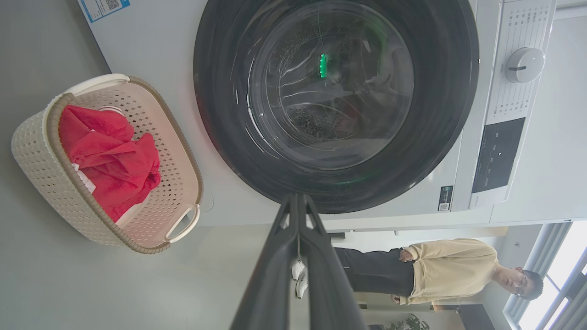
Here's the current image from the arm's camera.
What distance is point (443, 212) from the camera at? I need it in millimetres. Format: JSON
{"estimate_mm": 513}
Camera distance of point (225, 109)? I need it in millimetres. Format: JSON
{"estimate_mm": 440}
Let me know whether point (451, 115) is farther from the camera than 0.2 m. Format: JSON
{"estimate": true}
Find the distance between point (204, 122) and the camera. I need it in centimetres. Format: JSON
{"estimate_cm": 46.8}
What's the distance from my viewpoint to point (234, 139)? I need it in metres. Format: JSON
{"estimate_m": 0.458}
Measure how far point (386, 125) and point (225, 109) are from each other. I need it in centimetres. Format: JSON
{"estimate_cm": 31.9}
